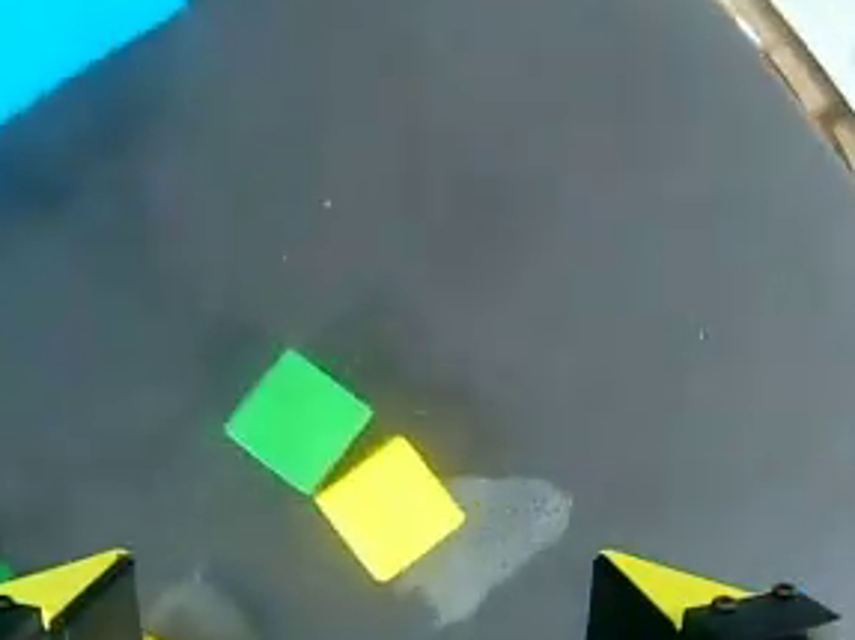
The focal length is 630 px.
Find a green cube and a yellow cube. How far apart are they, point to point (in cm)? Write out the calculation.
Green cube: at (296, 424), depth ≈ 16.5 cm
Yellow cube: at (388, 510), depth ≈ 16.5 cm
Difference in the image plane ≈ 3.4 cm
Depth difference = 16.5 - 16.5 = 0.0 cm
Total distance = √(difference in the image plane² + depth difference²) = √(3.4² + 0.0²) = 3.4 cm
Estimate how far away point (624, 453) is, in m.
0.20
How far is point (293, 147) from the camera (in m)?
0.21
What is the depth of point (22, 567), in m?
0.18
